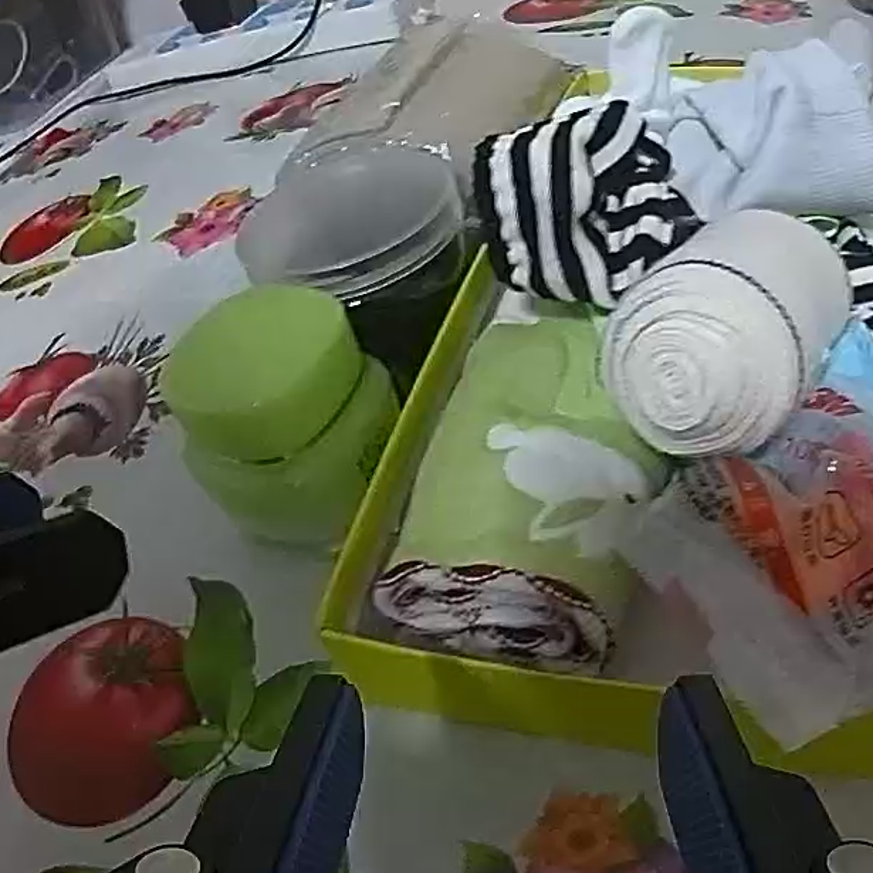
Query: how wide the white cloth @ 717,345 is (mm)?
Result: 40 mm
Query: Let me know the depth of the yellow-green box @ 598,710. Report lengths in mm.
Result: 176 mm
